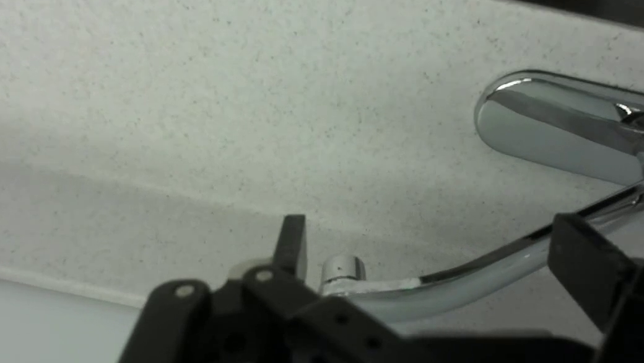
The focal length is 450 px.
(1) what depth is pixel (330,288) at
Answer in inches. Format: JSON
Solution: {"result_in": 8}
(2) Which one is deeper in the image, the faucet spout near (485,282) or pixel (147,129)? Format: JSON
Solution: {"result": "pixel (147,129)"}
(3) Which of these is closer to the viewer: pixel (523,265) or pixel (182,118)? Format: JSON
Solution: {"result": "pixel (523,265)"}
